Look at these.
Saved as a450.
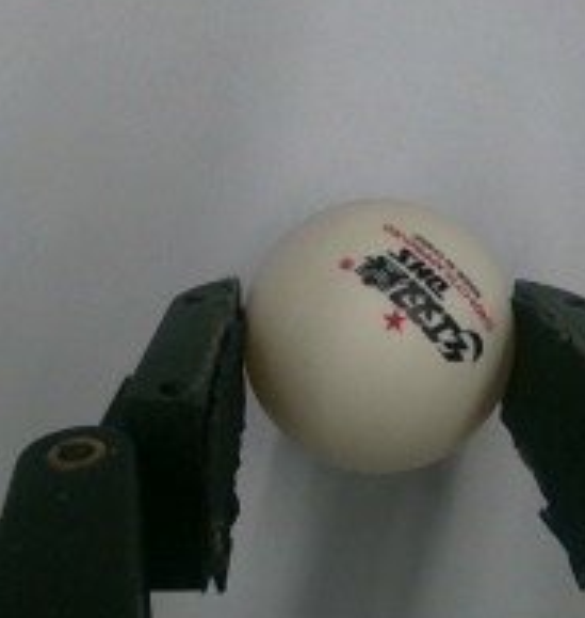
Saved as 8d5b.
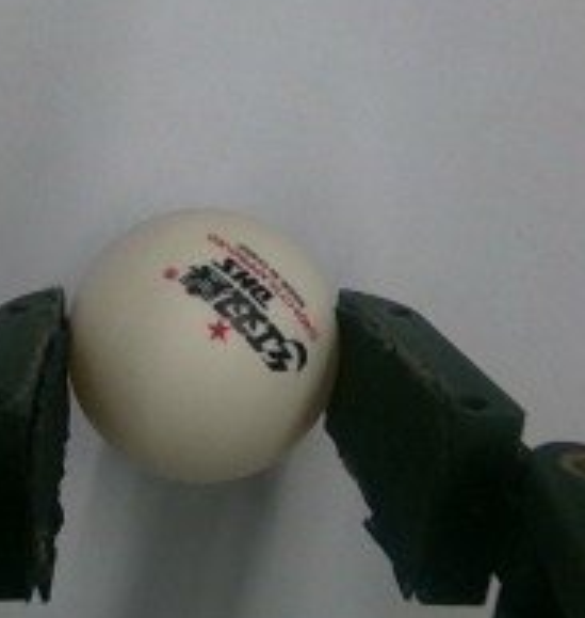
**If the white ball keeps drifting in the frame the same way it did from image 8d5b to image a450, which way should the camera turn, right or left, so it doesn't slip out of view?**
right

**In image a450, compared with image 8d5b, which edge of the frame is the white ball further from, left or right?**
left

